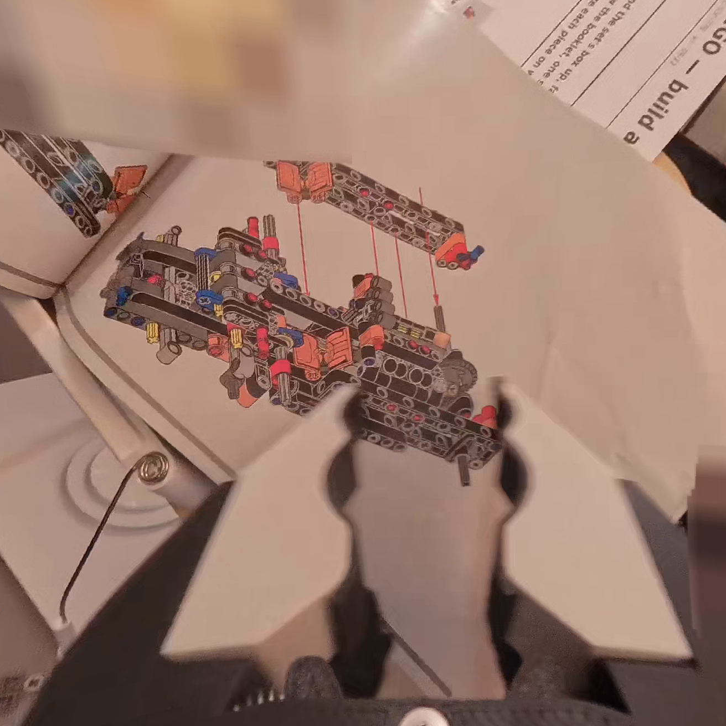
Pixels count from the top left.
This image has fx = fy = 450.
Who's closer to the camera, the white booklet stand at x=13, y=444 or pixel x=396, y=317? pixel x=396, y=317
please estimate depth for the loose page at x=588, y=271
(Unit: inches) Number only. 6.2
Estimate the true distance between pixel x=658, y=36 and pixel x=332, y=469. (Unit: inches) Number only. 8.9
